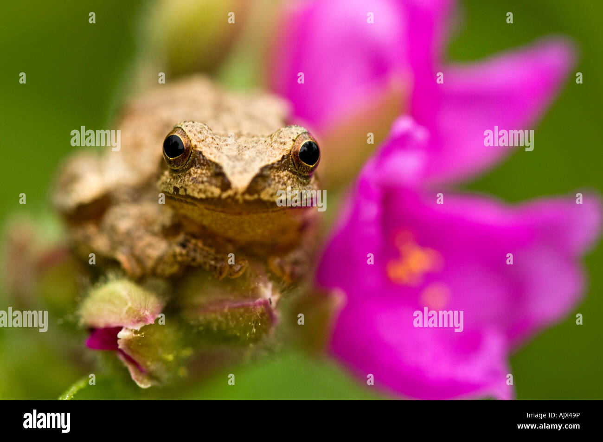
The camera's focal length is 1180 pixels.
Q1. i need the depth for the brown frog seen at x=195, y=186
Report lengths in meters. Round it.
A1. 0.07 m

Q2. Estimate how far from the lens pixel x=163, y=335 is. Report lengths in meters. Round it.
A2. 0.08 m

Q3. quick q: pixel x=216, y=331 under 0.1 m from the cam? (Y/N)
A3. Y

